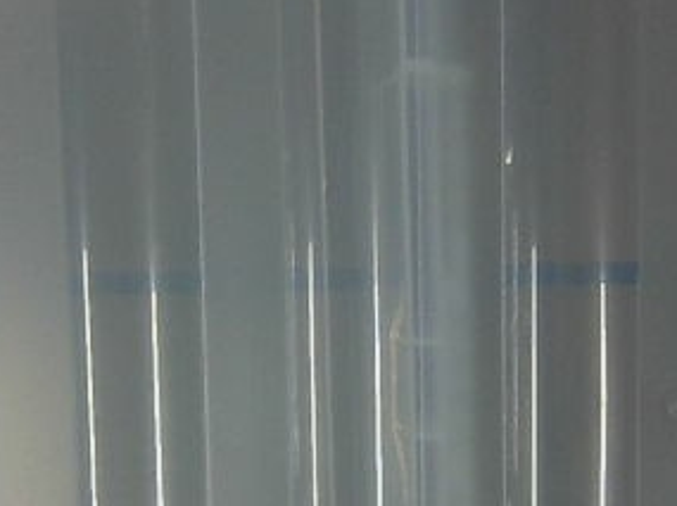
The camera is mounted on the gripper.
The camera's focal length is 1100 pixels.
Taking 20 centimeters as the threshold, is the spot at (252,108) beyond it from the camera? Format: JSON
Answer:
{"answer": true}
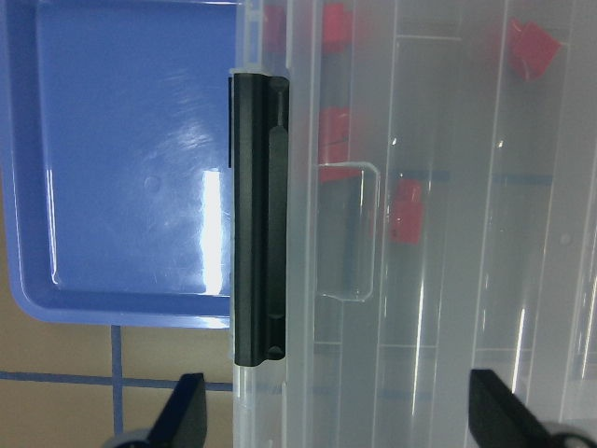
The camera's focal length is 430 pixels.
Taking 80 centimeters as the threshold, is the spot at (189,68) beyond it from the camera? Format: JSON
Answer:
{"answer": false}
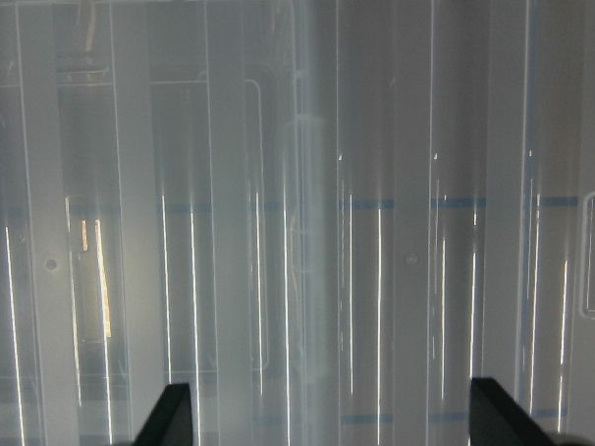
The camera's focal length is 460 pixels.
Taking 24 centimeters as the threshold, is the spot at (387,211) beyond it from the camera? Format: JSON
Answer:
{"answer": true}
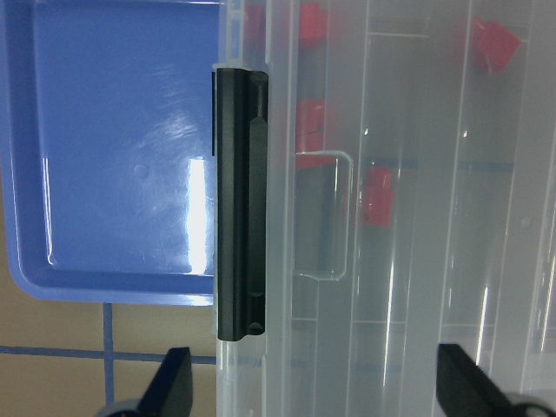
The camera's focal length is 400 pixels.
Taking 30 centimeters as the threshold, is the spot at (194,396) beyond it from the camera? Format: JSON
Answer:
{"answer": true}
